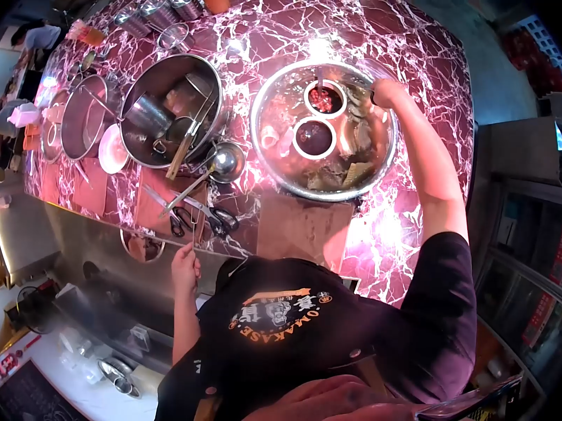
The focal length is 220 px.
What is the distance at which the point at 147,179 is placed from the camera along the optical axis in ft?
2.054

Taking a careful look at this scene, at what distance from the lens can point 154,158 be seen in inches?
24.28

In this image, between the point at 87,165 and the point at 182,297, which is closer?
the point at 182,297

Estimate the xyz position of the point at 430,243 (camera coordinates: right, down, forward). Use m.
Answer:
(0.228, 0.048, 0.268)

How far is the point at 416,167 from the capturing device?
13.26 inches

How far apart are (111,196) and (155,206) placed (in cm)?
23.6

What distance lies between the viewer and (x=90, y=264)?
1.470 m

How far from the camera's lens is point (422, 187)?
0.325 meters

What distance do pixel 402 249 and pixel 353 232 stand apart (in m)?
0.198

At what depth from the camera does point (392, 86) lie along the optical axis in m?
0.362

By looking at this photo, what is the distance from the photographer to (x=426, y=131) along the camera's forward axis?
31.3 centimetres

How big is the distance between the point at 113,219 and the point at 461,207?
103.7cm

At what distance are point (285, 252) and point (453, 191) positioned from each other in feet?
1.598

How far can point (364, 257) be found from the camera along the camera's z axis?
642 mm

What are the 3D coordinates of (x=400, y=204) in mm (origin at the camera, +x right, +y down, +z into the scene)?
(379, -20, 613)

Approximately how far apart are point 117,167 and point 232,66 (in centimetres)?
51.0

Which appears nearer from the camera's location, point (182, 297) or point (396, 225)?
point (182, 297)

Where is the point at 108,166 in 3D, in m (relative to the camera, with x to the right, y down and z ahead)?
(-0.609, -0.161, 0.574)

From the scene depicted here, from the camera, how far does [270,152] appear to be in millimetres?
604

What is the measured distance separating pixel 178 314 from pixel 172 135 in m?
0.558
